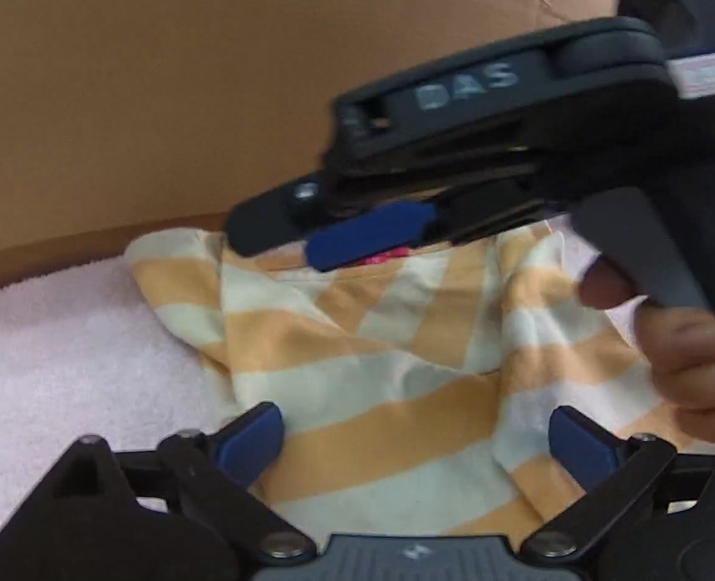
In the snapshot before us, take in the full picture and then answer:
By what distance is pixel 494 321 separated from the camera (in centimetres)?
21.5

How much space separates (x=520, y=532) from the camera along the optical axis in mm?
124

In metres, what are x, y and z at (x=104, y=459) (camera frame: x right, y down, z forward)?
(-0.053, 0.033, 0.078)

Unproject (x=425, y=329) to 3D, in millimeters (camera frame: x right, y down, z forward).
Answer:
(31, 18, 206)

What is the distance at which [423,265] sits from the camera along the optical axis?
0.250m

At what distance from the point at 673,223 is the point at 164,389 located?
0.181 m

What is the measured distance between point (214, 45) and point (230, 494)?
17.2 centimetres

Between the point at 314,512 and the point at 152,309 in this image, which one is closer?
the point at 314,512

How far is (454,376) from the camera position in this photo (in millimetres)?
170

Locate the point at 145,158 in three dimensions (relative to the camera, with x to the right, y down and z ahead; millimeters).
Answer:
(-99, -60, 189)

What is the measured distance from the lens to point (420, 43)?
20.5cm

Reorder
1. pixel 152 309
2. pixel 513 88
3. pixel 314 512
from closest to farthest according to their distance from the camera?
pixel 513 88 < pixel 314 512 < pixel 152 309

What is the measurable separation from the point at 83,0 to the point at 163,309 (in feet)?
0.439

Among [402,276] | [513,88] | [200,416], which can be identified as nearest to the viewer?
[513,88]

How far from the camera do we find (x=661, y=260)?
0.103 metres

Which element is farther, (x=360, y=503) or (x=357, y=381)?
(x=357, y=381)

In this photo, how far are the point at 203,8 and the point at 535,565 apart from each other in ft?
0.668

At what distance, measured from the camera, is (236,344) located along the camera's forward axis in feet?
0.547

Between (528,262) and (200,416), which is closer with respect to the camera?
(200,416)

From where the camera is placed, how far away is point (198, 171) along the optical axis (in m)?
0.206

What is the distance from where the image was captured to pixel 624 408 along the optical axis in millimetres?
176

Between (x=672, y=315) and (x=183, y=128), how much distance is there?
0.663 feet

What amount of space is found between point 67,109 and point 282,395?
0.149 metres
